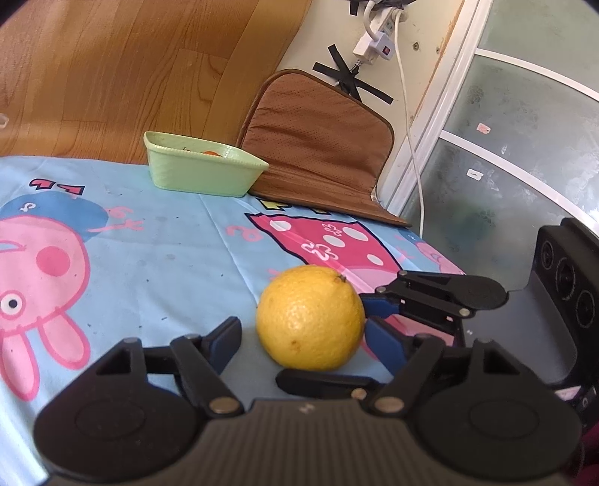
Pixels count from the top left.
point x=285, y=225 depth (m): 0.329
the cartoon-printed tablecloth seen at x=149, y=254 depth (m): 0.188
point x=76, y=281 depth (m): 0.134
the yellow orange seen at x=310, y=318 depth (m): 0.134
